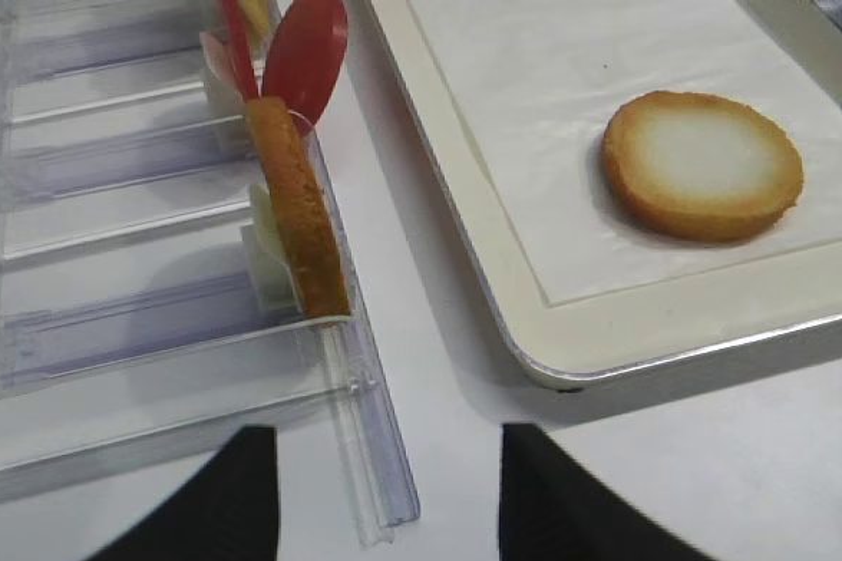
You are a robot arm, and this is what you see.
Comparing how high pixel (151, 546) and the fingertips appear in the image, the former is lower.
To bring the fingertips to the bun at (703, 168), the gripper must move 0.16 m right, 0.01 m up and 0.25 m forward.
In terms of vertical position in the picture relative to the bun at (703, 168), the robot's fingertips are further down.
